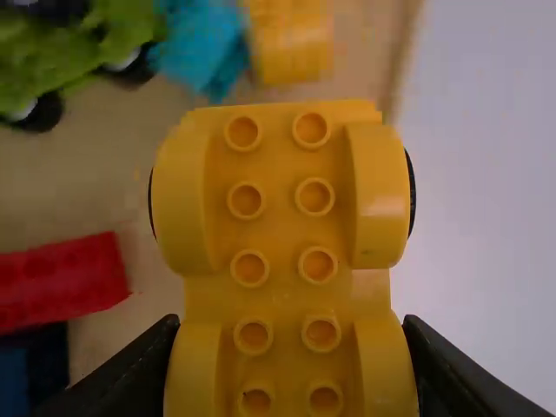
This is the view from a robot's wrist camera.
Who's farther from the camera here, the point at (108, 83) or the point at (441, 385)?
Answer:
The point at (108, 83)
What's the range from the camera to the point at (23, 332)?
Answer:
About 138 mm
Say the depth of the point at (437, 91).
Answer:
About 157 mm
